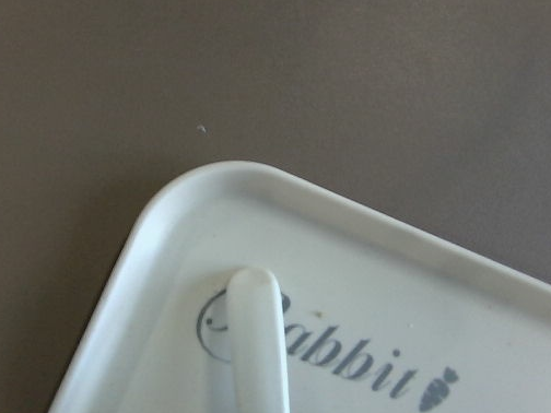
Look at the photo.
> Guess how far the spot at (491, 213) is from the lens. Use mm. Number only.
184
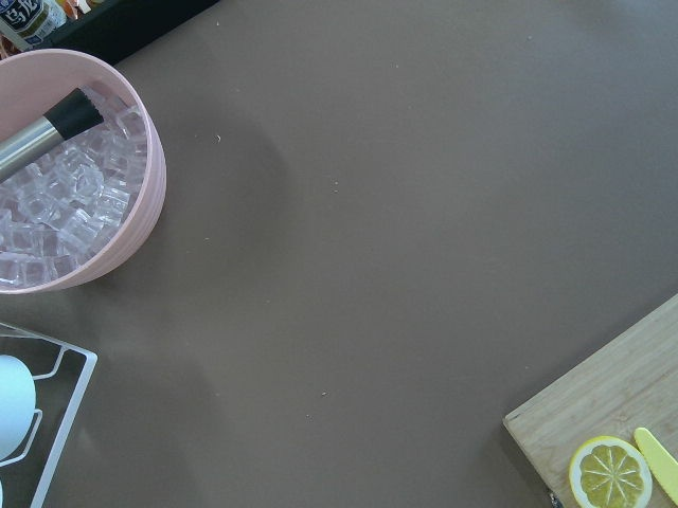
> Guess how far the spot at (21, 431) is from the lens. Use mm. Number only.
341
